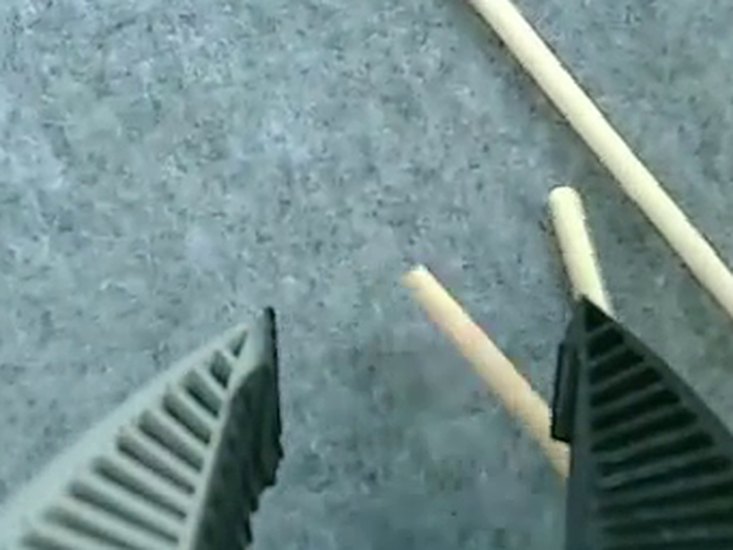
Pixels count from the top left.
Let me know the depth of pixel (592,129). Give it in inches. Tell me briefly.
7.9 inches, roughly.
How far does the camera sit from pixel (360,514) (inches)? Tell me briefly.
Somewhere near 7.4 inches.
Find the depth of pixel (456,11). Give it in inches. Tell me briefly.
Maybe 8.0 inches.
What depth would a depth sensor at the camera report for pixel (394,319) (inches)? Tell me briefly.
Roughly 7.6 inches.
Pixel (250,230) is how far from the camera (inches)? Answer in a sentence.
It's roughly 7.4 inches from the lens.
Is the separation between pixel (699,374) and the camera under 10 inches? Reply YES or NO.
YES.
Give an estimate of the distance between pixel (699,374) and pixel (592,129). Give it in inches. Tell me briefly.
About 2.3 inches apart.
